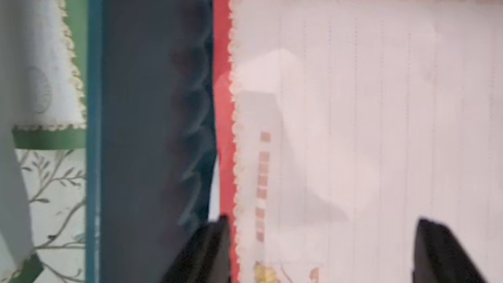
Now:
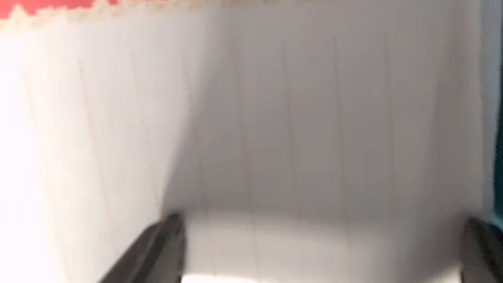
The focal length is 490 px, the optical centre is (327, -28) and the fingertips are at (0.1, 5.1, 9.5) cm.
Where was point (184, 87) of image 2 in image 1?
[407, 41]
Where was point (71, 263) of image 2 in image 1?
[332, 128]
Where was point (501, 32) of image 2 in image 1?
out of view
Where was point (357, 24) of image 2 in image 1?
out of view
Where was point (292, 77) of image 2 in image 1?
[467, 43]
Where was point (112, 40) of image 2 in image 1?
[374, 10]
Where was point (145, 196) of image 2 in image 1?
[376, 99]
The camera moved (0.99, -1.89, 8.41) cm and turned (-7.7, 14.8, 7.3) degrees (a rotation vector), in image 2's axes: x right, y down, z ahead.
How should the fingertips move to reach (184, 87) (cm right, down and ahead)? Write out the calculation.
Same point in image 1: (407, 41)
Lens distortion: small
Corrected for the turn = (407, 41) rotated by (7.7, -14.8, -7.3) degrees = (283, -28)
Disparity in y = -28 − 87 = -115 px
Pixels from centre = -28 − (-28) = 0 px
Depth = (focal length × move down − pixels from centre × move ahead) ÷ disparity = (490 × (-1.89) − 0 × 8.41) ÷ (-115) = (-926.1 − 0) ÷ (-115) = -926.1 ÷ (-115) = 8.1 cm
Right of the camera = (x − centre x) × depth ÷ focal length = (184 − 327) × 8.1 ÷ 490 = -2.4 cm
Down from the camera = (y − centre y) × depth ÷ focal length = (87 − (-28)) × 8.1 ÷ 490 = 1.9 cm
Offset = (right, down, depth) − fingertips = (-2.4, 1.9, 8.1) − (0.1, 5.1, 9.5) = (-2.5, -3.2, -1.4) cm
Between the fingers? no
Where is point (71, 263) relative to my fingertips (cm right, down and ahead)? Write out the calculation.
Same point in image 1: (332, 128)
Lens distortion: small
Corrected for the turn = (332, 128) rotated by (7.7, -14.8, -7.3) degrees = (221, 67)
Disparity in y = 67 − 263 = -196 px
Pixels from centre = 67 − (-28) = 95 px
Depth = (focal length × move down − pixels from centre × move ahead) ÷ disparity = (490 × (-1.89) − 95 × 8.41) ÷ (-196) = (-926.1 − 798.95) ÷ (-196) = -1725.05 ÷ (-196) = 8.8 cm
Right of the camera ≈ -4.6 cm
Down from the camera ≈ 4.9 cm
Offset = (right, down, depth) − fingertips = (-4.6, 4.9, 8.8) − (0.1, 5.1, 9.5) = (-4.7, -0.2, -0.7) cm
Between the fingers? maybe
